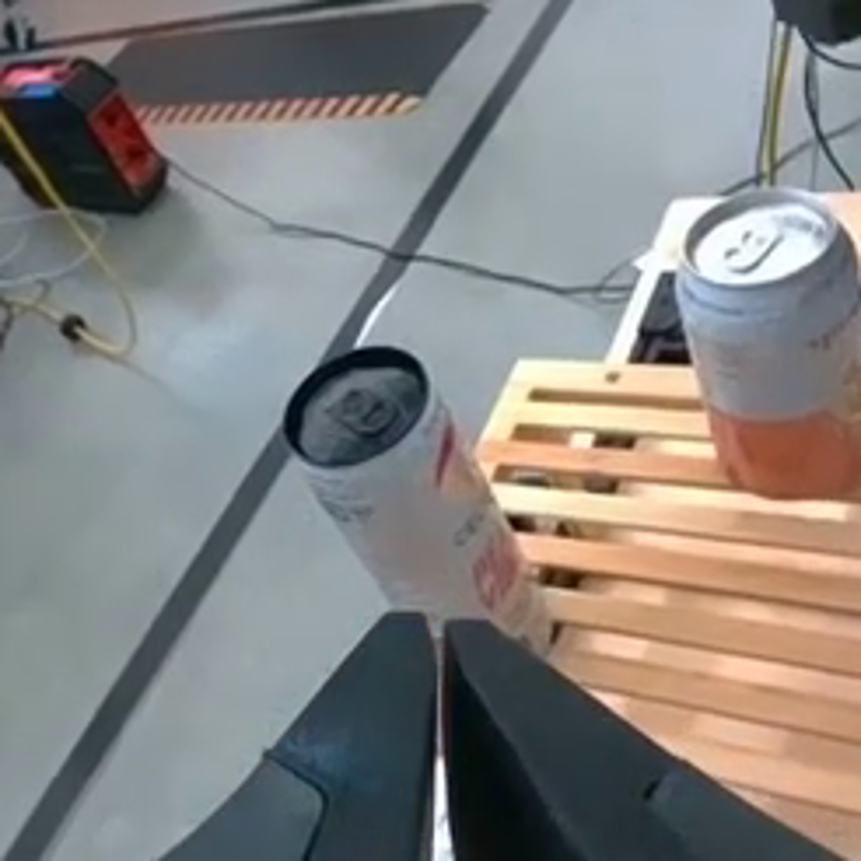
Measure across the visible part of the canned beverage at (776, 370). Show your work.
Physical size ≈ 12.6 cm
Edges: (759, 190), (788, 493)
Size in the image = √((788 - 759)² + (493 - 190)²) = 304 px
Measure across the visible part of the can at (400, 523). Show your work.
Physical size ≈ 5.1 cm
Edges: (355, 548), (481, 480)
Size in the image = √((481 - 355)² + (548 - 480)²) = 143 px
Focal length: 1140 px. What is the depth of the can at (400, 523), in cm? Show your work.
Depth = focal length × physical size / size in the image = 1140 × 5.1 / 143 = 40.7 cm
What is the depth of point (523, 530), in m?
0.540
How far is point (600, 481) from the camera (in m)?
0.539
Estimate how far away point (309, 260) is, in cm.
263.3
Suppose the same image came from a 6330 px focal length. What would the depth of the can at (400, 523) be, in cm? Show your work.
Depth = focal length × physical size / size in the image = 6330 × 5.1 / 143 = 225.8 cm
